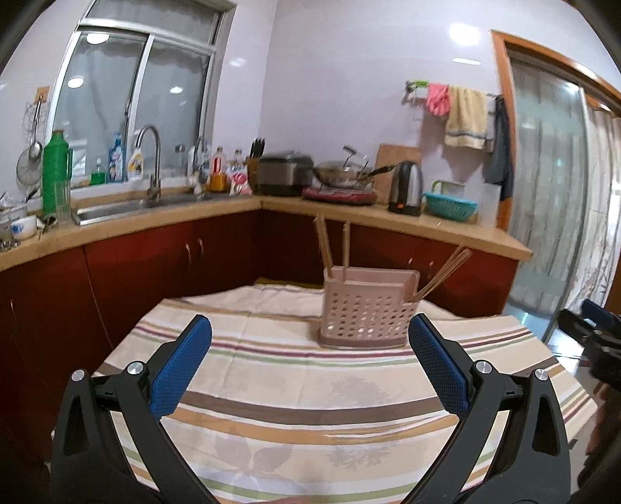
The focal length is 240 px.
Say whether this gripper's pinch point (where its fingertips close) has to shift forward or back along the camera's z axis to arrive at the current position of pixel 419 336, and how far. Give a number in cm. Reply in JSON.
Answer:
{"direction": "back", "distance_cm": 3.0}

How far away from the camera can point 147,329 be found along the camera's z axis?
0.40m

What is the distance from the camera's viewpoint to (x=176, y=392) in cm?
7.1

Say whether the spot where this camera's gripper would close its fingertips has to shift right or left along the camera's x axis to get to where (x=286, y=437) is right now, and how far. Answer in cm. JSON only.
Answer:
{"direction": "left", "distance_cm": 3.3}

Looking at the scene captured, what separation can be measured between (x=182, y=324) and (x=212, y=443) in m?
0.29

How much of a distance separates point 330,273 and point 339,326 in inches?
3.91

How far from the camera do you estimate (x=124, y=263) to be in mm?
552

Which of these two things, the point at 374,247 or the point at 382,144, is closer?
the point at 374,247

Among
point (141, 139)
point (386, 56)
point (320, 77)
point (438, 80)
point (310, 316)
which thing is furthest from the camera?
point (320, 77)

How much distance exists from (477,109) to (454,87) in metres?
0.17

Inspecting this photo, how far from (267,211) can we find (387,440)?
0.98 meters

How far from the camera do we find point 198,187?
1.21 meters

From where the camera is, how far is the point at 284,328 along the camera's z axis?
0.48 meters

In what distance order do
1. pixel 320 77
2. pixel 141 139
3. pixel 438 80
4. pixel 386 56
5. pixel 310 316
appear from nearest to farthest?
pixel 310 316, pixel 141 139, pixel 438 80, pixel 386 56, pixel 320 77

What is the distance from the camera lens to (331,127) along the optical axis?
1.39m

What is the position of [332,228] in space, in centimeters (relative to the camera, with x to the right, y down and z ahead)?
(7.9, -8.5, 92.0)

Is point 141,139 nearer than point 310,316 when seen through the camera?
No

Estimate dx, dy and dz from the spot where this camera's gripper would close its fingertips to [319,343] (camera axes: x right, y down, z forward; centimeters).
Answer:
(1.5, 14.6, 31.3)

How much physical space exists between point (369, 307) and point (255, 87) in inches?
71.80

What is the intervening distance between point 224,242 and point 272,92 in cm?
134.1

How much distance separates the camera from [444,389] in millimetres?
71

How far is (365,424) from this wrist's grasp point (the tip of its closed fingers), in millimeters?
260

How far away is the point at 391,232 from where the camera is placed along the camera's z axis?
803mm

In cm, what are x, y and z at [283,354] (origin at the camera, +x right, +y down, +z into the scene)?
(-5.0, 18.8, 40.2)

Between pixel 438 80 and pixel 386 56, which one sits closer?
pixel 438 80

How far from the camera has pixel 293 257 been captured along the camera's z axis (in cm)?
104.8

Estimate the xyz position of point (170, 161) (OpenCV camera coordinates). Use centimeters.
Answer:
(-89.9, -56.9, 126.7)
